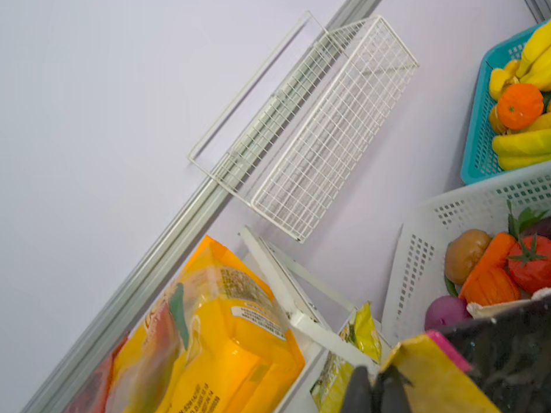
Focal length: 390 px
Figure out whether the surface at (115, 233) or the surface at (148, 329) is nearer the camera.
the surface at (148, 329)

What's the range from the camera to the surface at (107, 370)? Answer in centimetres.
about 40 cm

Kindly provide the distance between the surface at (58, 269) and the surface at (115, 233). Answer in centimetres.
about 6 cm

What's the depth of the surface at (130, 221) in this frame? Answer in centimetres.
about 56 cm

